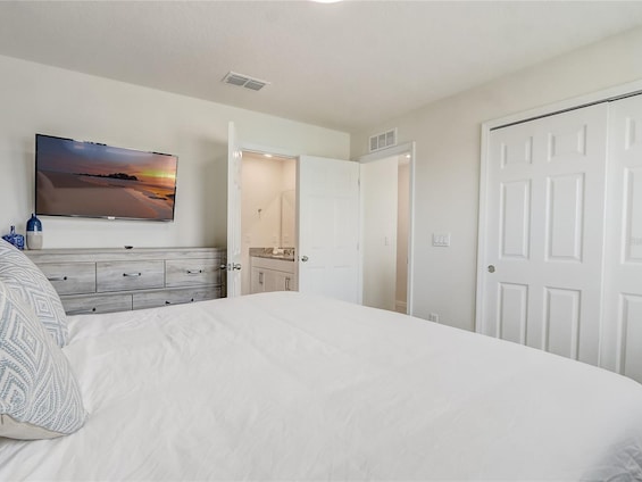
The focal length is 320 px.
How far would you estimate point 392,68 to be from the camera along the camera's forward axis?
2.64 meters

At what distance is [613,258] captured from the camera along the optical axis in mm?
2271

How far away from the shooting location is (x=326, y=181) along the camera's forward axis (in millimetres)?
3874

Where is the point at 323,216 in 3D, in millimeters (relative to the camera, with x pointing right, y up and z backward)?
(21, 289, -3835)

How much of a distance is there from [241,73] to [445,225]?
2.32 m

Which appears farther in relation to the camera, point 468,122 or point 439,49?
point 468,122

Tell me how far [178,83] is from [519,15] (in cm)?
264

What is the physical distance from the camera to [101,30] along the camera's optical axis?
6.89ft

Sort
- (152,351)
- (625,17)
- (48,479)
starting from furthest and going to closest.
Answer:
(625,17) → (152,351) → (48,479)

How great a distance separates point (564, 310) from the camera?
2.47m

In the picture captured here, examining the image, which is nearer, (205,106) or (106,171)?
(106,171)

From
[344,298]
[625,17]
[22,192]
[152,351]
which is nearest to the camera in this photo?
[152,351]

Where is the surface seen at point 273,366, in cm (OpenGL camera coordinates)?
(-15, -40, -102)

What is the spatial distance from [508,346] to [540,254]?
5.50 ft

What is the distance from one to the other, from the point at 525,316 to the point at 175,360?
8.79ft

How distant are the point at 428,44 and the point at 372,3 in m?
0.62

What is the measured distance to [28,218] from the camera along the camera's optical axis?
8.24 feet

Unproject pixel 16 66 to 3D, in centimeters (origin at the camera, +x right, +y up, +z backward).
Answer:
(-240, 138, -245)

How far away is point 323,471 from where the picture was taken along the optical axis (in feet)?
1.93

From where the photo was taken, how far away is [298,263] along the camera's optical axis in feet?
11.9

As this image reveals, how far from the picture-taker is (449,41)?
228 centimetres

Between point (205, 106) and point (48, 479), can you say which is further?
point (205, 106)

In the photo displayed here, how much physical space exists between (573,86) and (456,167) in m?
0.98
